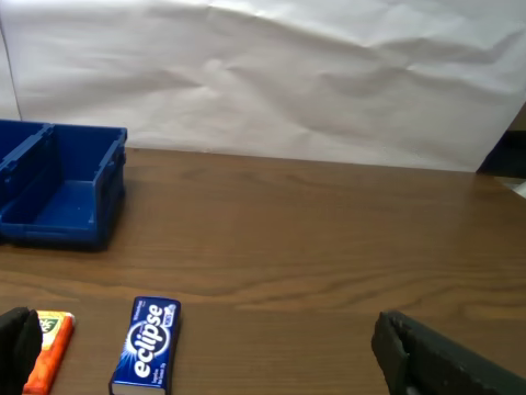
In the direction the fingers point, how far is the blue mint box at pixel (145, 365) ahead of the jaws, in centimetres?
around 8.5 cm

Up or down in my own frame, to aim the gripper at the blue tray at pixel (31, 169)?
down

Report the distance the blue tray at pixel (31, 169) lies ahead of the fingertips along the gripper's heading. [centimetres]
around 28.4 cm

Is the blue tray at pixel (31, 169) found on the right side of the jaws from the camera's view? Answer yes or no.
no

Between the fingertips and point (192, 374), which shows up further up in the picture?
the fingertips

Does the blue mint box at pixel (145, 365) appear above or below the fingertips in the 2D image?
below

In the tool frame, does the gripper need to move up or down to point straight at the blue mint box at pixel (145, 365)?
down

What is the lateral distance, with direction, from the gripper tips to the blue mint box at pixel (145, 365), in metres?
left 0.046 m

